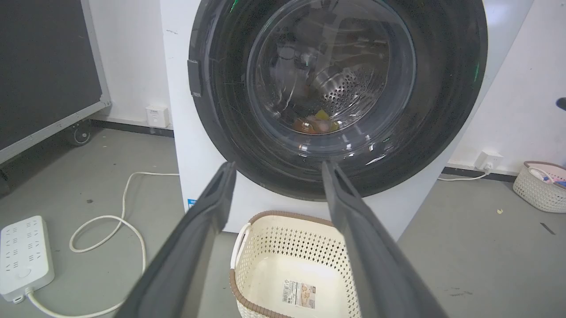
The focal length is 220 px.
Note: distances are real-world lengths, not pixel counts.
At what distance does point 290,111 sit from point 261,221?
0.285m

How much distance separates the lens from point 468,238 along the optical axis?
0.769m

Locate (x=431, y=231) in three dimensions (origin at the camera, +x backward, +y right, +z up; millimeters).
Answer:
(-781, 554, -284)

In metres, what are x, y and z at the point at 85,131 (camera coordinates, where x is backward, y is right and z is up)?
(-0.986, -0.923, 0.108)

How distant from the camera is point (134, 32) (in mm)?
888

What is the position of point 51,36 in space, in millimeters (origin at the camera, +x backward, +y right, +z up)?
(-707, -812, 418)

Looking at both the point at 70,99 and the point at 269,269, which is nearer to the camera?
the point at 269,269

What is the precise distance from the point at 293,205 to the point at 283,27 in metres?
0.406

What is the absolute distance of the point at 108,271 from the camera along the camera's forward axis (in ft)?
1.748

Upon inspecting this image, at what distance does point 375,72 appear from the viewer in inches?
16.64

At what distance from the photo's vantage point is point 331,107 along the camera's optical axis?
47.0 centimetres

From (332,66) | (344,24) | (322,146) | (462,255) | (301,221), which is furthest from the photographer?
(462,255)

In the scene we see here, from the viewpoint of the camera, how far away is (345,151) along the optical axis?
478 millimetres

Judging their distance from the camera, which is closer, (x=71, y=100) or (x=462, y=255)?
(x=462, y=255)

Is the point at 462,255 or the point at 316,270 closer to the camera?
the point at 316,270

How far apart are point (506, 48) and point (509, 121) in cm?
92.7

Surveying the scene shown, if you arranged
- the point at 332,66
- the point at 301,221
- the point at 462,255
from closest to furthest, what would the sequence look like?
the point at 332,66, the point at 301,221, the point at 462,255

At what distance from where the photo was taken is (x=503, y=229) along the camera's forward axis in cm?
82.0

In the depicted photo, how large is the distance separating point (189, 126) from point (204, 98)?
0.095 m

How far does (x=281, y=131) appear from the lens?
496 mm

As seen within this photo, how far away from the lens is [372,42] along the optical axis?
389 millimetres

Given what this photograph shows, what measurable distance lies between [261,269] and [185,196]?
0.283 meters

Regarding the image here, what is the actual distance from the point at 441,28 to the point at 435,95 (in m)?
0.106
